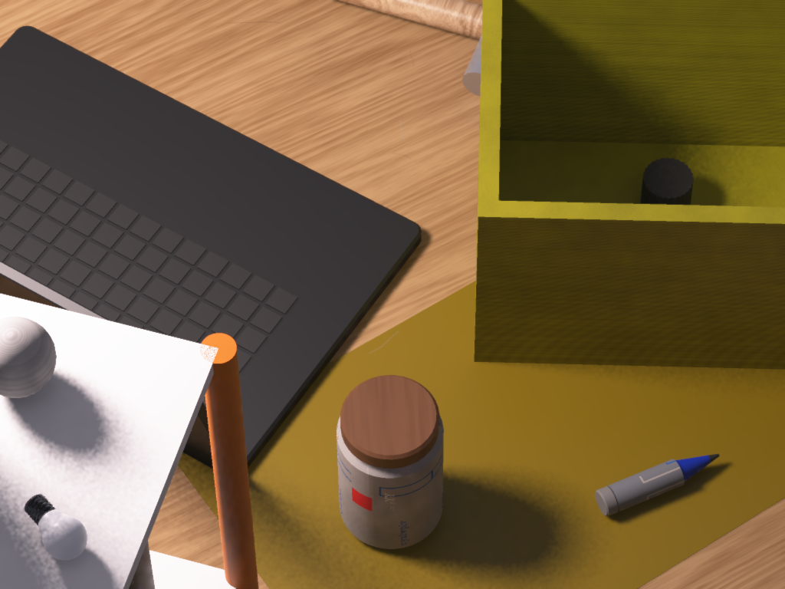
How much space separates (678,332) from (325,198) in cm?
27.5

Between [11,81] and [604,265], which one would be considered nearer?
[604,265]

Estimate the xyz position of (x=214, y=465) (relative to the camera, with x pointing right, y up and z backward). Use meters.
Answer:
(-0.094, -0.090, -1.587)

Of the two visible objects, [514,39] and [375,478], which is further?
[514,39]

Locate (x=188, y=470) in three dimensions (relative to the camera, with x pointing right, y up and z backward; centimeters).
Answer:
(-13.6, -11.7, -201.3)

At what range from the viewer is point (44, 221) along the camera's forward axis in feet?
6.930

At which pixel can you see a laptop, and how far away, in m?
[182, 227], 2.110 m

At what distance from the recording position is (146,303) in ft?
6.801

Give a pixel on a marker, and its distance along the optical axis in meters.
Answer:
(649, 483), 1.984 meters

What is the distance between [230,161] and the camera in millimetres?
2141

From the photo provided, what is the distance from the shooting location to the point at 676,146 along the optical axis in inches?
84.93

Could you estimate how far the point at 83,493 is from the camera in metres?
1.456

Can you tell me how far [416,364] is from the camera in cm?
205.9

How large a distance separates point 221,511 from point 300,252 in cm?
49.6

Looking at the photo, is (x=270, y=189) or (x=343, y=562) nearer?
(x=343, y=562)

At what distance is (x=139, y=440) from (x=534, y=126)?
0.736m

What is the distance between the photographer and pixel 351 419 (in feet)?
6.224

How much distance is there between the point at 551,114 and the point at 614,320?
19.3 cm

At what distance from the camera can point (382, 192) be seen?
214.1 cm
